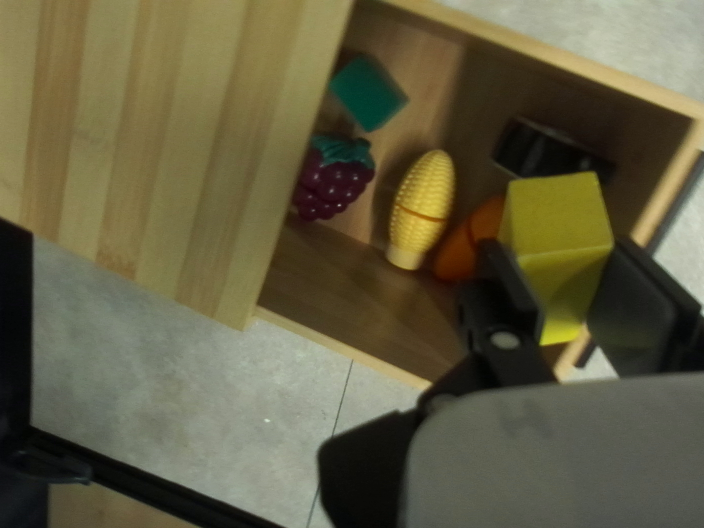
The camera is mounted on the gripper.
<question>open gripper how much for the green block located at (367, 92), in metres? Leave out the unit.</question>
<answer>0.040</answer>
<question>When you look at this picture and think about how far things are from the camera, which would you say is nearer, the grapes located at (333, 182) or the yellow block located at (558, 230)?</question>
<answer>yellow block</answer>
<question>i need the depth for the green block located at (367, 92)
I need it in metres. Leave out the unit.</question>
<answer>0.298</answer>
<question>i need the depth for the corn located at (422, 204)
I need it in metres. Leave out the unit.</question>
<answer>0.320</answer>
